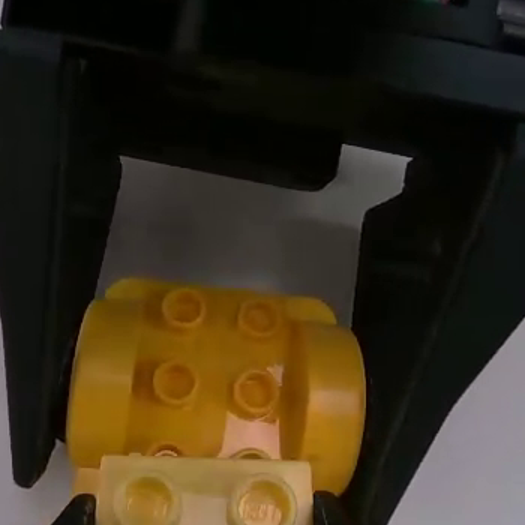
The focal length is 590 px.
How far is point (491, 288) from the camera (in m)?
0.09
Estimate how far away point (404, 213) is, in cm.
11.9
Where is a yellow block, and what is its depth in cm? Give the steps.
Pixel: (185, 371)
Edges: (73, 370), (363, 398)
Apparent span = sqrt((363 - 73)^2 + (398 - 370)^2) = 291 px
Real span: about 5.1 cm
Depth = focal length * real span / apparent span = 590 * 5.1 / 291 = 10.3 cm
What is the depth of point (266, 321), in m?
0.12
